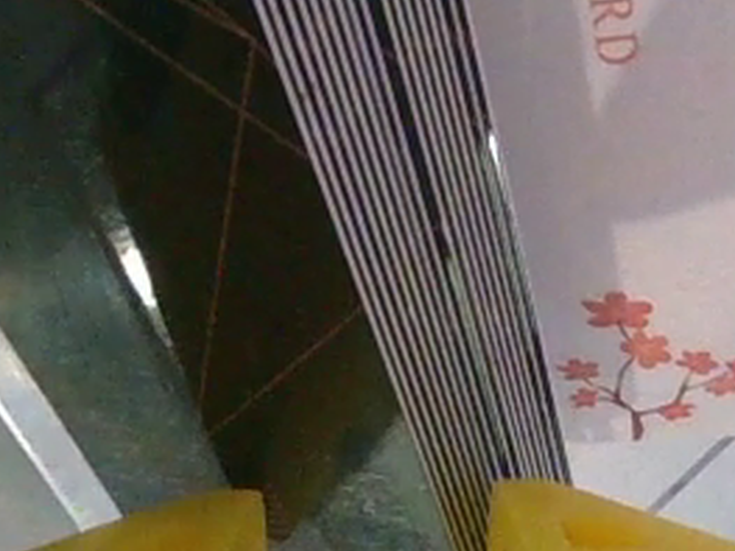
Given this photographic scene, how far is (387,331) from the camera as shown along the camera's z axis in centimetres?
8.7

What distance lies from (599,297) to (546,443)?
0.015 metres

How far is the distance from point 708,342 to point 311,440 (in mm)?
40

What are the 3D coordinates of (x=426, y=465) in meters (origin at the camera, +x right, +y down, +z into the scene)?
(0.005, 0.016, 0.095)

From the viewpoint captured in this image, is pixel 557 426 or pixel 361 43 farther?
pixel 557 426

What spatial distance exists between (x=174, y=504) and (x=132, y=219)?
0.022 m

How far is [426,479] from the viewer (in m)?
0.096

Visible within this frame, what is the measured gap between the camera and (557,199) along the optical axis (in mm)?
98

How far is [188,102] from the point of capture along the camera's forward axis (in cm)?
7.5

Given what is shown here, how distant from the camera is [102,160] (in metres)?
0.080

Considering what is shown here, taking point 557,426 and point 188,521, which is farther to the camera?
point 557,426

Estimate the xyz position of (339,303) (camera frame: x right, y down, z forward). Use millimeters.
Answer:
(-2, 2, 85)

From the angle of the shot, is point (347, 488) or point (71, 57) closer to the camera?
point (71, 57)

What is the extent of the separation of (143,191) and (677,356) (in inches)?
2.15

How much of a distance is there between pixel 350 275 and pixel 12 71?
0.029m

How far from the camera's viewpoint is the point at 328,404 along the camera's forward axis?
9.0 centimetres

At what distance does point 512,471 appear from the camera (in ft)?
0.336

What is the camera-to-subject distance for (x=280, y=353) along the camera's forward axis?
8.8 cm

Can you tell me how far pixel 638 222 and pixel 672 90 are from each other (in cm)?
1.2

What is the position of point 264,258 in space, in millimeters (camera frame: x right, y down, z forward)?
(-8, -1, 83)

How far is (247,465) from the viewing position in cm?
9.5
